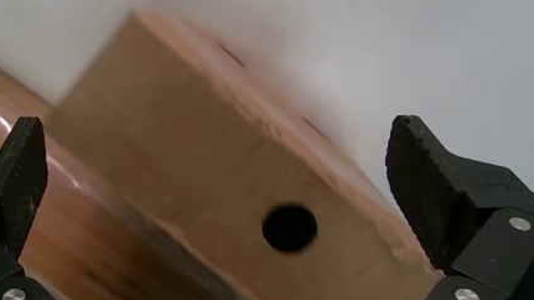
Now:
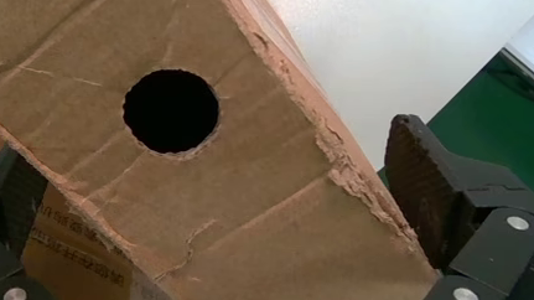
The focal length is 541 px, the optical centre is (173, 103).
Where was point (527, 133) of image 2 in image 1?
out of view
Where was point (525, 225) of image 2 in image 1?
on the gripper
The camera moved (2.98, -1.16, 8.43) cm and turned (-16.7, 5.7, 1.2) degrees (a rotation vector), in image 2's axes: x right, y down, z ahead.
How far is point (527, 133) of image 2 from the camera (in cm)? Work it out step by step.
Match in image 1: out of view, so can't triangulate
Depth ≈ 111.1 cm
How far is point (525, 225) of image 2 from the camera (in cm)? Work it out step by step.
Match in image 1: it moves with the camera, so can't triangulate
Depth ≈ 10.6 cm
